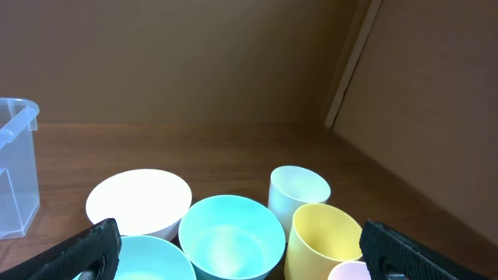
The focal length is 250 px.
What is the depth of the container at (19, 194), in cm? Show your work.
True size ~ 15.9 cm
Edge pixels: (19, 99), (19, 236)
Size in pixels = 236 - 99 = 137 px
Depth = focal length * true size / size in pixels = 250 * 15.9 / 137 = 29.0 cm
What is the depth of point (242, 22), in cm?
57.1
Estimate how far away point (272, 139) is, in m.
0.631
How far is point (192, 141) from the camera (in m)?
0.554
